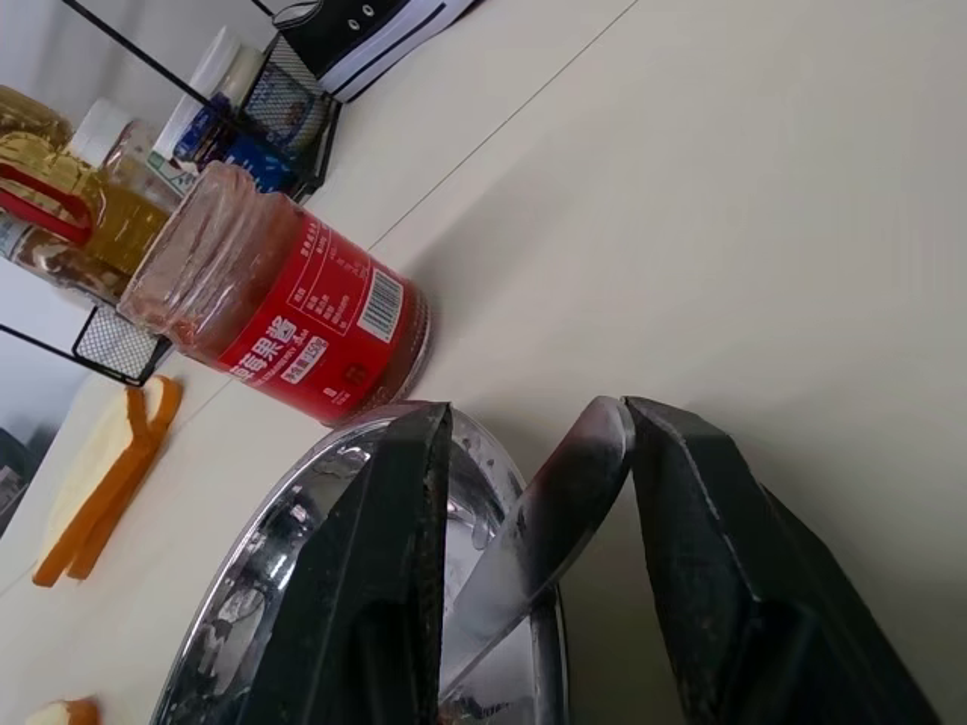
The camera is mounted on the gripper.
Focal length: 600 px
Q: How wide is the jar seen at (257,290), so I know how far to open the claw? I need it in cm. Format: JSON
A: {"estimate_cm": 5.5}
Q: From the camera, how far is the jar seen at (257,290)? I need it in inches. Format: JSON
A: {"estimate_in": 6.7}
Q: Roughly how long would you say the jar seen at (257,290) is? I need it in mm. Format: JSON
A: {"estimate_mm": 86}
